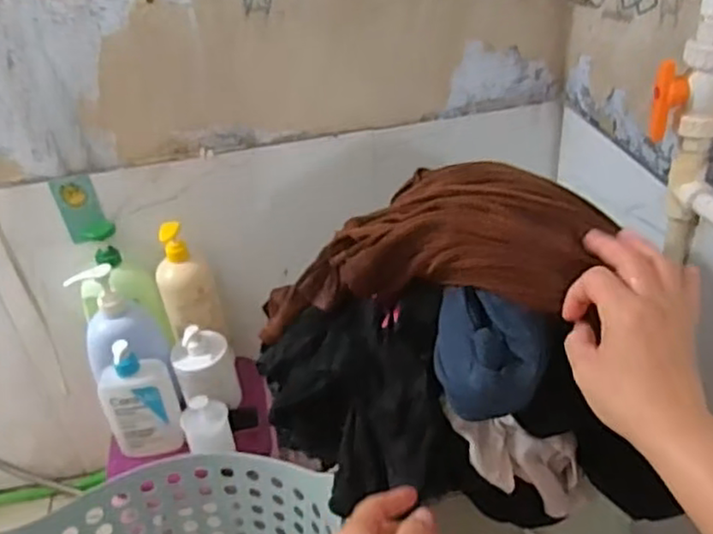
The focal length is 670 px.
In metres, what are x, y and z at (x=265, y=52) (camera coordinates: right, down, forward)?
(-0.124, -0.294, 0.929)

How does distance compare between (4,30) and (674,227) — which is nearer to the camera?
(674,227)

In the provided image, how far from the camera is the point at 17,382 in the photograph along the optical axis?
1.166 m

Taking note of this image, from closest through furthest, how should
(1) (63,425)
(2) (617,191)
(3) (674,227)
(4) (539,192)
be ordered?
(4) (539,192), (3) (674,227), (2) (617,191), (1) (63,425)

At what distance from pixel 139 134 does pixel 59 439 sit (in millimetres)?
639

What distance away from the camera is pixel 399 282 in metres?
0.537

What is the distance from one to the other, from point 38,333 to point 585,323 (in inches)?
34.85

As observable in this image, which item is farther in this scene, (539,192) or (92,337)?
(92,337)

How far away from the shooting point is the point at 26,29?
2.821ft

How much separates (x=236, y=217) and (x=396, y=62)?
0.331m

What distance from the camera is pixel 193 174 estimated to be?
1008 mm

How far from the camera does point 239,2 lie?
0.879 meters

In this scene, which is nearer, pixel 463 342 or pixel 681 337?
pixel 681 337

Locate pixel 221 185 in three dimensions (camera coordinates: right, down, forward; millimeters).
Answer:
(-202, -122, 1013)

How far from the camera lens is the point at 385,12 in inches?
36.94

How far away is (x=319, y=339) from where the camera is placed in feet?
1.993

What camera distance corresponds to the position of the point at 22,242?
101.1cm

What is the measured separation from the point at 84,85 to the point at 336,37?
34.9cm

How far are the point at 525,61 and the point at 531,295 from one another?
0.630 metres

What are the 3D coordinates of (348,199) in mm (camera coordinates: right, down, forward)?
(-12, -104, 1045)

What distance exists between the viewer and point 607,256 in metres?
0.476

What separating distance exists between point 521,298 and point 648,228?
0.474m

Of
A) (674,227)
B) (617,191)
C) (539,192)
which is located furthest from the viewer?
(617,191)
